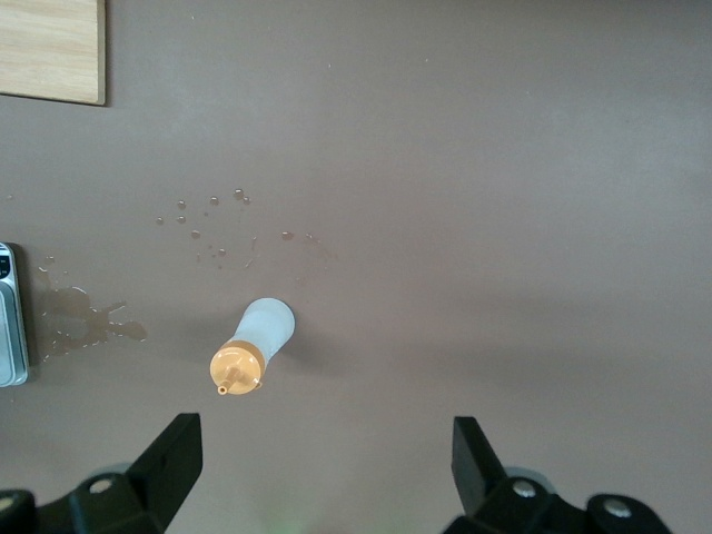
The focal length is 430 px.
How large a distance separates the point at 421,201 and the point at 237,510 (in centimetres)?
54.4

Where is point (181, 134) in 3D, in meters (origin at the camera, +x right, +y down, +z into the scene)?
(-0.227, -0.173, 0.550)

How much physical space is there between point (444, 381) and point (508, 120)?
1.180ft

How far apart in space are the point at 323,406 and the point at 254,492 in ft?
0.599

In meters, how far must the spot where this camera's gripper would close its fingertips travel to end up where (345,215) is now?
0.423

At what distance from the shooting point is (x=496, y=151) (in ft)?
1.794

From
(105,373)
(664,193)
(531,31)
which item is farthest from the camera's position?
(105,373)

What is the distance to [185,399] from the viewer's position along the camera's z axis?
2.054ft

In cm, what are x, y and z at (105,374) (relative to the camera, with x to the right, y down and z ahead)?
(-36.8, 15.3, 62.0)

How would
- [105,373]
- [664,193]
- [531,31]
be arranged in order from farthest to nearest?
1. [105,373]
2. [664,193]
3. [531,31]

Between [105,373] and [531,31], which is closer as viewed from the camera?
[531,31]

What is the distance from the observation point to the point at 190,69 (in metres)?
0.533

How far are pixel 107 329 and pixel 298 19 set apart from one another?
1.606 feet

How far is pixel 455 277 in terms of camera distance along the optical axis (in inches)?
22.86

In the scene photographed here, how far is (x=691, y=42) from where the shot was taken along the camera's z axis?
1.698 ft

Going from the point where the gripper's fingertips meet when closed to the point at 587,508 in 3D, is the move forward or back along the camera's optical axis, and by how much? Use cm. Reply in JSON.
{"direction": "back", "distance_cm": 6.5}

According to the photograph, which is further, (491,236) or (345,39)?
(491,236)

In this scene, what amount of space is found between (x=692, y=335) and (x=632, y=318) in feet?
0.292

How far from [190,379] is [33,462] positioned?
288mm

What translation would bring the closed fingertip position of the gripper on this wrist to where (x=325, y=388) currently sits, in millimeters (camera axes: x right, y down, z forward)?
(-37, 112, 453)

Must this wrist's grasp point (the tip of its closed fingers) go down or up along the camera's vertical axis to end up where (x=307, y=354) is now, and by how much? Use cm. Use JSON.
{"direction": "down", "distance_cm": 6.1}

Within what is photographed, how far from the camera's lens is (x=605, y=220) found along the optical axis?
56.1 centimetres

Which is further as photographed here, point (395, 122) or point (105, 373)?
point (105, 373)

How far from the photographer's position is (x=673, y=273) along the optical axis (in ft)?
1.882

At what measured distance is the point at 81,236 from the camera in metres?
0.579

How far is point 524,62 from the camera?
0.525m

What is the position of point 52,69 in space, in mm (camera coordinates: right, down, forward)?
(-375, -245, 523)
